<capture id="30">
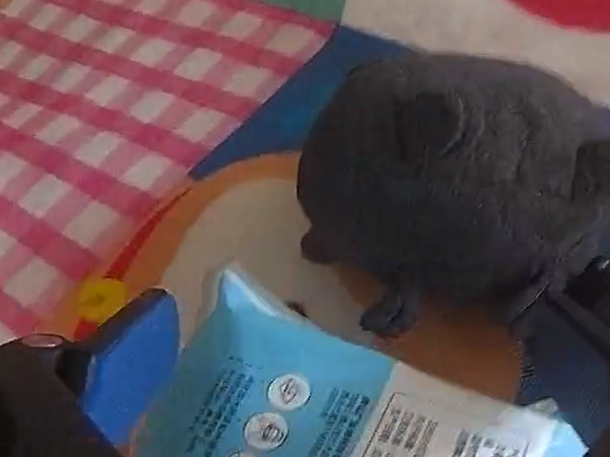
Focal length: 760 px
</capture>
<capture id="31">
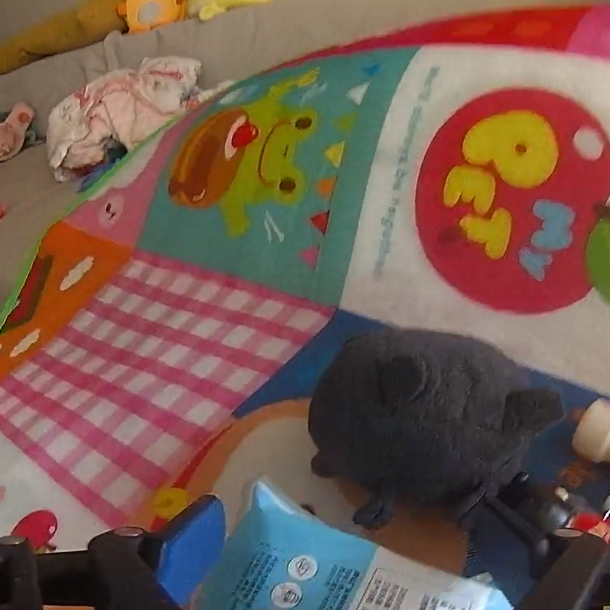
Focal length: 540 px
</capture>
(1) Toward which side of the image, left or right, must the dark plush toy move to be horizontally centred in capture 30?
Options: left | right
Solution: left
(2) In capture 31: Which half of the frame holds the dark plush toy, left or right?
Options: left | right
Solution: right
